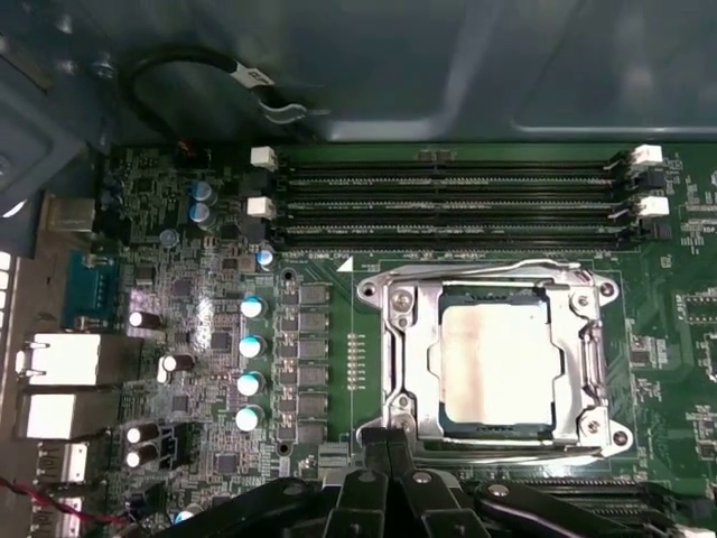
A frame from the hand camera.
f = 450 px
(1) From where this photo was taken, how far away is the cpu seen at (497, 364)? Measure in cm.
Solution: 16.3
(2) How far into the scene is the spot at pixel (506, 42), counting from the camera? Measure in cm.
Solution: 13.1
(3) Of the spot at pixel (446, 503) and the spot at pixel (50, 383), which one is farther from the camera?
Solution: spot at pixel (50, 383)
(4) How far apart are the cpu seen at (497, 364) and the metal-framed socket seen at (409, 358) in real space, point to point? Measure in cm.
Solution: 3.2
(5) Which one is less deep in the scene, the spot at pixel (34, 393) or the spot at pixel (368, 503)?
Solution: spot at pixel (368, 503)
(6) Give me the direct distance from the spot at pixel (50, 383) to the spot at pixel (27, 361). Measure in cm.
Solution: 1.1
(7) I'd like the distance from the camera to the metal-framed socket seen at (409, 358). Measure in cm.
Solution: 16.6
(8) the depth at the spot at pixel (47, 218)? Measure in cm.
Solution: 15.6
